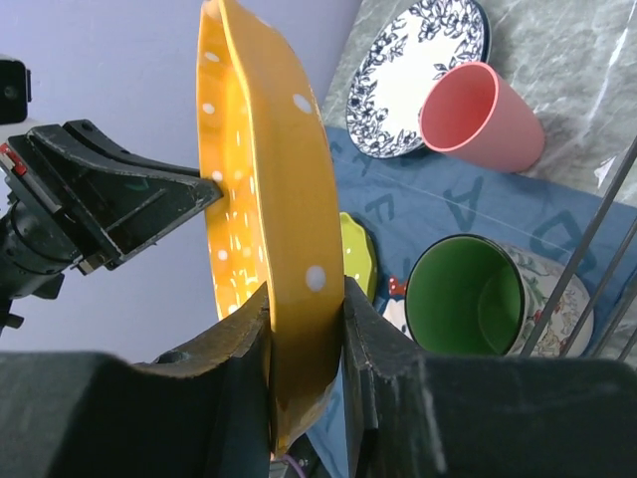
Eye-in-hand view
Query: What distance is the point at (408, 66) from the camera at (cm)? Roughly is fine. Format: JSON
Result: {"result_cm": 52}
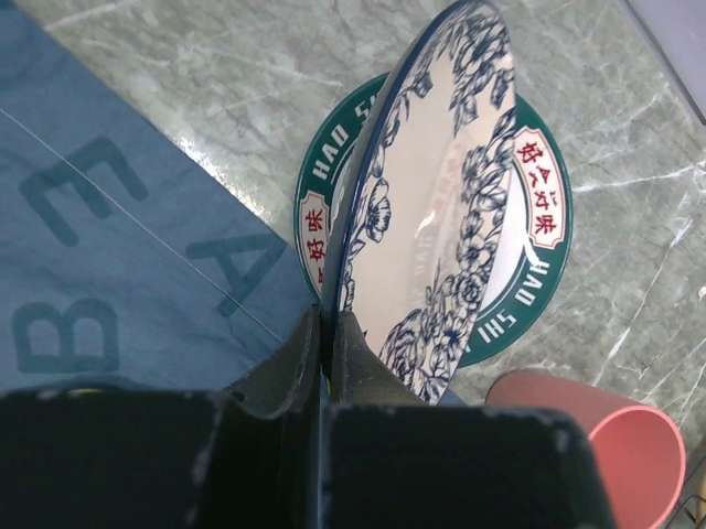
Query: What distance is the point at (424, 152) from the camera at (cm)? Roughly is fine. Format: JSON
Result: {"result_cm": 21}
